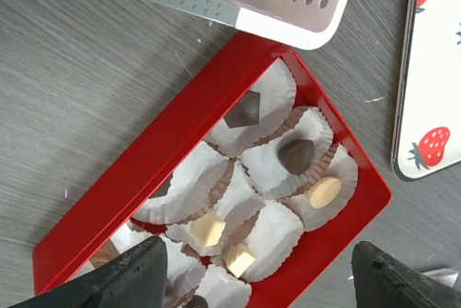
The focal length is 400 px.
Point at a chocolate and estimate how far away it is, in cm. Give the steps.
Pixel: (296, 153)
Edges: (281, 165), (314, 148)
Apparent size = √((314 - 281)² + (165 - 148)²) = 37 px
Physical size ≈ 3.4 cm
Distance = focal length × physical size / apparent size = 400 × 3.4 / 37 = 36.8 cm
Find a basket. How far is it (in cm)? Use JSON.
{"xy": [307, 6], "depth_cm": 25.2}
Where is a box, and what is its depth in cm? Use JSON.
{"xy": [211, 94], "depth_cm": 27.2}
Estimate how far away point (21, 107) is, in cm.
25.6
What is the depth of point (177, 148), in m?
0.263
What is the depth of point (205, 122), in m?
0.260
